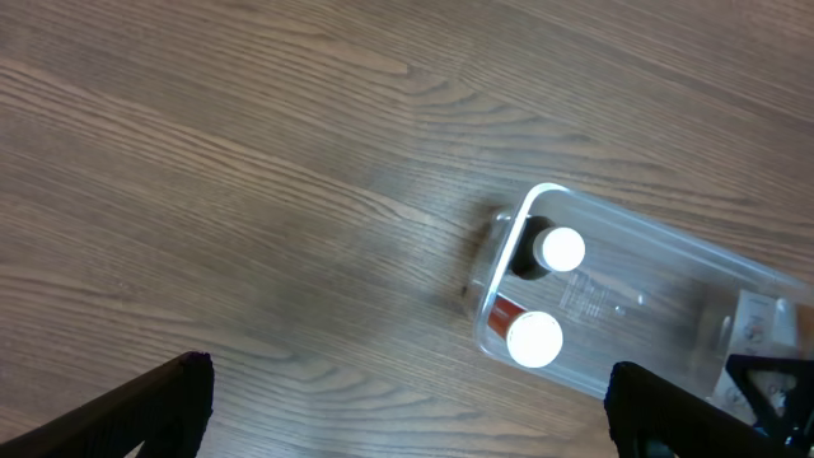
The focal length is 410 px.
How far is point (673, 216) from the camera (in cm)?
40.4
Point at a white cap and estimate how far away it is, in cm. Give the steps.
Location: (536, 331)
Opposite edges: (506, 339), (562, 339)
Apparent size = 562 - 506 = 56 px
Actual size ≈ 3.4 cm
Depth = focal length * actual size / apparent size = 410 * 3.4 / 56 = 24.9 cm
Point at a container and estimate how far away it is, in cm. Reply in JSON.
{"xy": [665, 304], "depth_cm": 40.3}
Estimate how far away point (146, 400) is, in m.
0.072
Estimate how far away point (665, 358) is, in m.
0.403
